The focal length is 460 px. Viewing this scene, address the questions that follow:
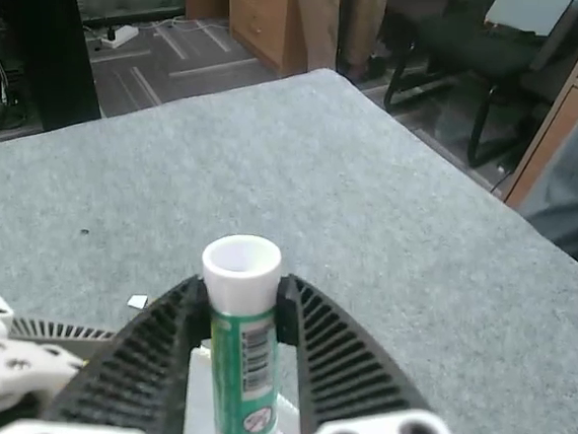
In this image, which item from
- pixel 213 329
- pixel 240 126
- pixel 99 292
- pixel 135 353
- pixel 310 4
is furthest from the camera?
pixel 310 4

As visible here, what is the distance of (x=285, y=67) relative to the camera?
182.7 centimetres

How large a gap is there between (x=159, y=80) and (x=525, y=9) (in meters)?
1.261

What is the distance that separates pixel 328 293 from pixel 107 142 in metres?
0.323

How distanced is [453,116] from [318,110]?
1259 mm

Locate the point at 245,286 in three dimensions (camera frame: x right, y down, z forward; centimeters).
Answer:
(-1.2, 1.9, 12.3)

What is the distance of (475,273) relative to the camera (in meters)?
0.451

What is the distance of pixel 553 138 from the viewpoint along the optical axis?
1051 mm

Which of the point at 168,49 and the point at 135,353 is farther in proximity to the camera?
the point at 168,49

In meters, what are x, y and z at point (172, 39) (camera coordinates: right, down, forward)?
(-0.506, -0.776, 2.006)

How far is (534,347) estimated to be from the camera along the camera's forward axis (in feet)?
1.310

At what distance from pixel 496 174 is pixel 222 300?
155.7 cm

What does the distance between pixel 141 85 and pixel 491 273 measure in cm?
156.7

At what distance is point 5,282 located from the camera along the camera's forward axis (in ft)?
1.325

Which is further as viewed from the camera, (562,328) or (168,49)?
(168,49)

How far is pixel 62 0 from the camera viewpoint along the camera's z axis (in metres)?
1.041

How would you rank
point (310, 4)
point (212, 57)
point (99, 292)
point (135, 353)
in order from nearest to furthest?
point (135, 353)
point (99, 292)
point (310, 4)
point (212, 57)

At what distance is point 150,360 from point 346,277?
352 mm

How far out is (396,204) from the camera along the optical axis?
0.510 metres

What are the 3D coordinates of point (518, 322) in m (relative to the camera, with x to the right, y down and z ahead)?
(0.202, 0.093, 0.416)

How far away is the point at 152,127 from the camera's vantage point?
0.573 m

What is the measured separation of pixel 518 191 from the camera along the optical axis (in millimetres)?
1146
